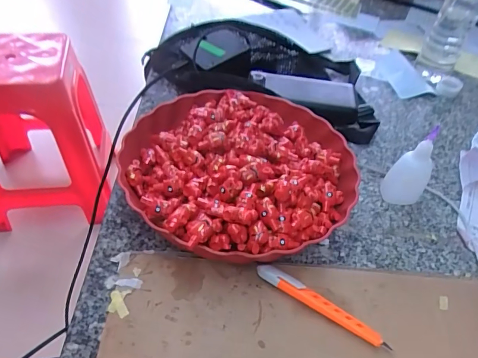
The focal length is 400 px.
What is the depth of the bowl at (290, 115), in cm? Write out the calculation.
Edges: (117, 176), (359, 176)
Real span ~ 26.0 cm
Span in the image = 359 - 117 = 242 px
Distance from the camera = focal length * real span / span in the image = 400 * 26.0 / 242 = 43.0 cm
